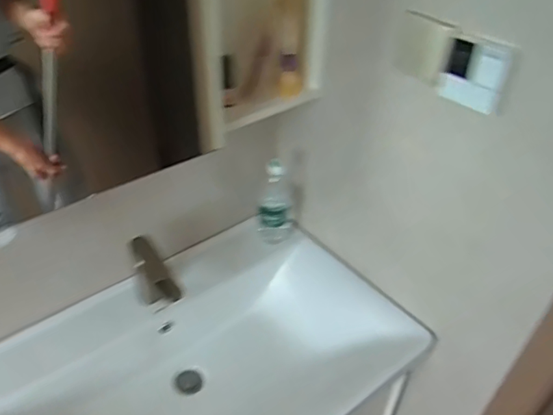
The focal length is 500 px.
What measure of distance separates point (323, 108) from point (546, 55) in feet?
1.879

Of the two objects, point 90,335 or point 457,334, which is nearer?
point 90,335

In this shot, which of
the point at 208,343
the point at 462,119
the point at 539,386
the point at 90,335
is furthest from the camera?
the point at 539,386

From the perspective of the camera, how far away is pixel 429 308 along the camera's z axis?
1103mm

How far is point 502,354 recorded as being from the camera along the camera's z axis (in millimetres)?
1044

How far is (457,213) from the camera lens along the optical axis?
970 millimetres

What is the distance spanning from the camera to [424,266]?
3.518ft

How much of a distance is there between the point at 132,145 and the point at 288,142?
0.850m

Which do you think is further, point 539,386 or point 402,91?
point 539,386

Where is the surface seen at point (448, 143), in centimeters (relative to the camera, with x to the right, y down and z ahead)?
(29.8, -11.1, 89.7)

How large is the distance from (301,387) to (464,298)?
39.7 centimetres

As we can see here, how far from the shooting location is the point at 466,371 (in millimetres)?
1109

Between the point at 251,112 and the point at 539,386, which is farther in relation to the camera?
the point at 539,386

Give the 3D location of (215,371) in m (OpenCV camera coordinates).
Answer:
(-0.131, 0.351, 1.052)

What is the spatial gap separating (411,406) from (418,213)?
498 millimetres

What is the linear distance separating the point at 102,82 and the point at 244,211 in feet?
2.711

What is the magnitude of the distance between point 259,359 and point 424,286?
1.279ft

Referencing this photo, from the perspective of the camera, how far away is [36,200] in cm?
155.5

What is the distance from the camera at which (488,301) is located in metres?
1.012

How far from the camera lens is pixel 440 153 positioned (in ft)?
3.019

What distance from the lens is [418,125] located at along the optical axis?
91.0cm

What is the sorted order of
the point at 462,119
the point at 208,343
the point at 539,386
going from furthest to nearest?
1. the point at 539,386
2. the point at 208,343
3. the point at 462,119

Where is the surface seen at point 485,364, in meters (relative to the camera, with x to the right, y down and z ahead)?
(0.448, 0.339, 1.082)
